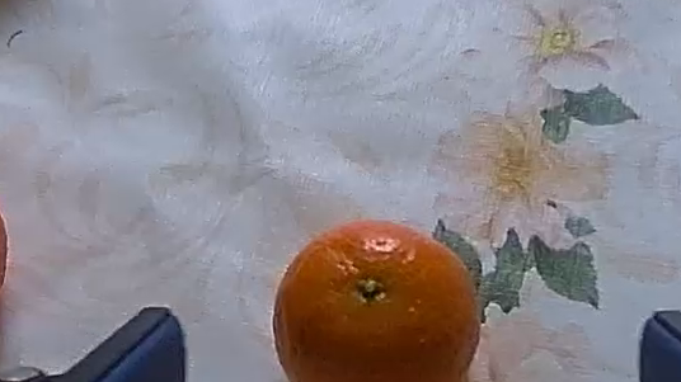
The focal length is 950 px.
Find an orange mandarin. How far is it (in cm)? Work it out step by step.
Location: (377, 321)
Opposite edges: (272, 324), (479, 324)
Size in pixels = 479 - 272 = 207 px
True size: about 3.6 cm
Distance from the camera = focal length * true size / size in pixels = 950 * 3.6 / 207 = 16.5 cm
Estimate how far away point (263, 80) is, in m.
0.222
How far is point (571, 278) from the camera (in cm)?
18.6
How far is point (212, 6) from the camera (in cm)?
23.7
